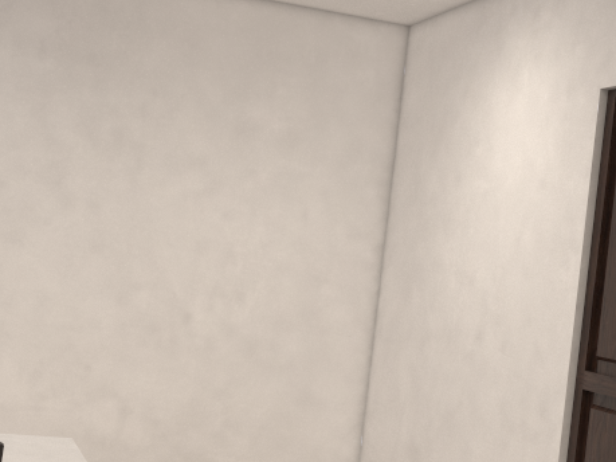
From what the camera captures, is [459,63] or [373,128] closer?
[459,63]

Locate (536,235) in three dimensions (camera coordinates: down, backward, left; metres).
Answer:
(0.02, -5.13, -0.98)

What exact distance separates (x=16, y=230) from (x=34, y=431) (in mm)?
1061

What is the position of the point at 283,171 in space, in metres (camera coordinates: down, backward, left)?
(-0.33, -6.64, 0.13)

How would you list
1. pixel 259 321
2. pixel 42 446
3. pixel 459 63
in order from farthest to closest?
pixel 259 321
pixel 459 63
pixel 42 446

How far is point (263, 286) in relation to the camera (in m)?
6.61

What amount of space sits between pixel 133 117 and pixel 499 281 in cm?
222

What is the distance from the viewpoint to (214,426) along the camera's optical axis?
21.4ft

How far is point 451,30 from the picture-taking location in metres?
6.27

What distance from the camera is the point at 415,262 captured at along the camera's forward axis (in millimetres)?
6363

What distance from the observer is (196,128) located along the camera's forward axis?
6491 millimetres

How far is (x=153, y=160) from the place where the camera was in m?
6.42

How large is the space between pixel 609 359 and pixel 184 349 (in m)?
2.66

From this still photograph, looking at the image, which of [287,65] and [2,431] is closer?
[2,431]

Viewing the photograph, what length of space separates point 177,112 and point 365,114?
1085mm

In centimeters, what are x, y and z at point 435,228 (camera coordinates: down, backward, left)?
(-1, -616, -66)

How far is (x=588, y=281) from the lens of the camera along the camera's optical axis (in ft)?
15.6

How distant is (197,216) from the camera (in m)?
6.50

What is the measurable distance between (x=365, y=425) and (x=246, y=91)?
200 cm

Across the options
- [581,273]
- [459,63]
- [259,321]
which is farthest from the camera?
[259,321]

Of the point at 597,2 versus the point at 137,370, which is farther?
the point at 137,370

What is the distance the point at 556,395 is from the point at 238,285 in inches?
89.5

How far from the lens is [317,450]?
6718 millimetres
